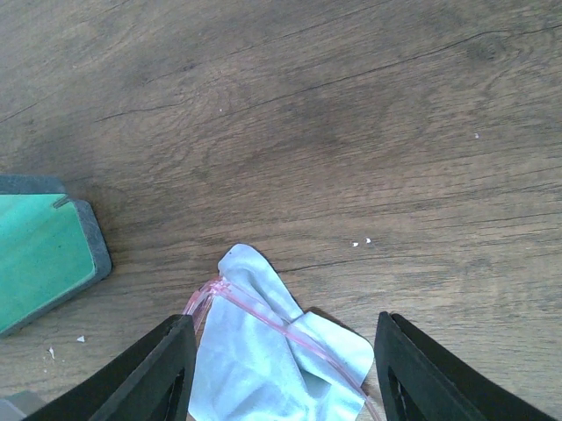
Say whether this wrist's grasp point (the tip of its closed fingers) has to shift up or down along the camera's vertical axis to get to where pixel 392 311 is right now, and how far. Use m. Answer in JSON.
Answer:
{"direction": "down", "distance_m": 0.024}

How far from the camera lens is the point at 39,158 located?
0.300 metres

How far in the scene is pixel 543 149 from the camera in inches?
6.86

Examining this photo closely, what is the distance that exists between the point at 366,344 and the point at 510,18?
0.196 m

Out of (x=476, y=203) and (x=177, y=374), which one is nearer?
(x=177, y=374)

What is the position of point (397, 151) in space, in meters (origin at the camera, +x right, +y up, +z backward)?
(0.069, 0.034, -0.199)

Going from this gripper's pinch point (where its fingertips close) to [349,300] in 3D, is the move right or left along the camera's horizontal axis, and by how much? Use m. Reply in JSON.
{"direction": "right", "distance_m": 0.041}

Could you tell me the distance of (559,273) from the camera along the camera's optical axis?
6.71 inches

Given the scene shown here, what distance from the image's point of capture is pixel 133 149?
0.265m

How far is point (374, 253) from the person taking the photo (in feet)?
0.661

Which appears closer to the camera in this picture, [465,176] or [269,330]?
[465,176]

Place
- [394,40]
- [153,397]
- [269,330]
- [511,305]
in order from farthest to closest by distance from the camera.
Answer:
[269,330]
[394,40]
[511,305]
[153,397]

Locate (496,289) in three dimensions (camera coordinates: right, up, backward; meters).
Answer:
(0.115, -0.042, -0.180)

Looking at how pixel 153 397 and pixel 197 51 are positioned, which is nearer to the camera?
pixel 153 397

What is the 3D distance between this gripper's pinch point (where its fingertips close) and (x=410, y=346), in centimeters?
3.6

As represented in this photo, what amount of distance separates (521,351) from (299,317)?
4.69 inches

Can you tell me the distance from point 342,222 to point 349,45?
0.359 feet

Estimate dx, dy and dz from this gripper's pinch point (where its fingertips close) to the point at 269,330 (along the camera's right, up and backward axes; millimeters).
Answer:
(-8, -44, -127)

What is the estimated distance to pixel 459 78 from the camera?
188 millimetres

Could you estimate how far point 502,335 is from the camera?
0.178 meters

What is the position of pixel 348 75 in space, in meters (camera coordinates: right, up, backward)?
(0.042, 0.083, -0.210)

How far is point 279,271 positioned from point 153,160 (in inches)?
5.05

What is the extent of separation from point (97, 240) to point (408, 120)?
0.782ft

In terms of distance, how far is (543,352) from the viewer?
6.77 inches

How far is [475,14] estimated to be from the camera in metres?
0.186

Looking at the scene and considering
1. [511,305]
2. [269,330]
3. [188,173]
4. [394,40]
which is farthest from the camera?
[188,173]

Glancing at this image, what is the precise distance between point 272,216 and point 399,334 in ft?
0.497
